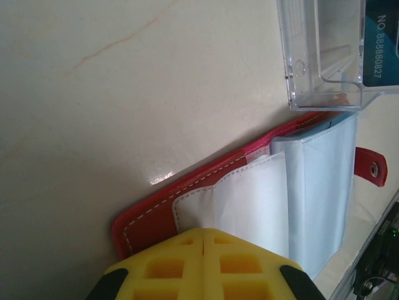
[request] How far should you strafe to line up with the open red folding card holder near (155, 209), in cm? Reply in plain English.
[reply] With respect to the gripper tips, the lateral displacement of the open red folding card holder near (155, 209) is 1.5cm left.
